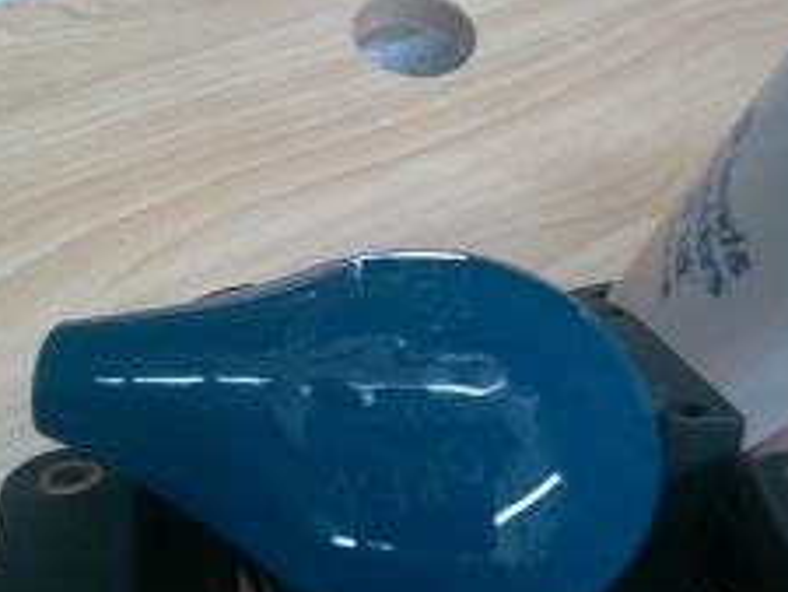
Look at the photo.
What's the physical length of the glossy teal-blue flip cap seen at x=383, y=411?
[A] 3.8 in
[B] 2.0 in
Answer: B
